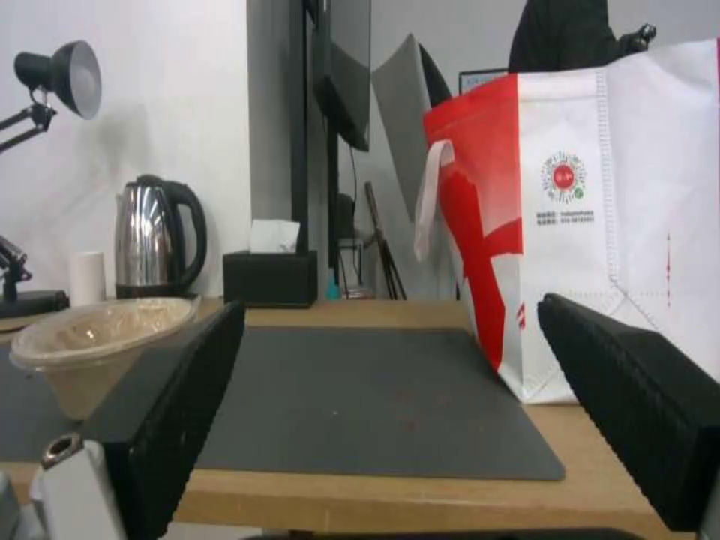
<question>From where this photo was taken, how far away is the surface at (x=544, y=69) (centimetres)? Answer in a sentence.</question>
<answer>The surface at (x=544, y=69) sits 110.7 centimetres from the camera.</answer>
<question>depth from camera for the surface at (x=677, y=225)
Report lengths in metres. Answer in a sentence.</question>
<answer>The range from the camera to the surface at (x=677, y=225) is 0.366 metres.</answer>
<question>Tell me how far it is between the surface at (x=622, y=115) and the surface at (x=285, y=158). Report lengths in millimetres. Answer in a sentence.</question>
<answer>As the crow flies, the surface at (x=622, y=115) to the surface at (x=285, y=158) is 937 millimetres.</answer>
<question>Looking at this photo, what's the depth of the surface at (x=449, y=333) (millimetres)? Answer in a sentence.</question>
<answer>The distance from the camera to the surface at (x=449, y=333) is 652 millimetres.</answer>
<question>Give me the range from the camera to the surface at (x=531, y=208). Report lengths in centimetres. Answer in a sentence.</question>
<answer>Seen from the camera, the surface at (x=531, y=208) lies at a depth of 39.9 centimetres.</answer>
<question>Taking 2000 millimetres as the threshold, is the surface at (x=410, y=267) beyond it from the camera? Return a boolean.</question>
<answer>True</answer>
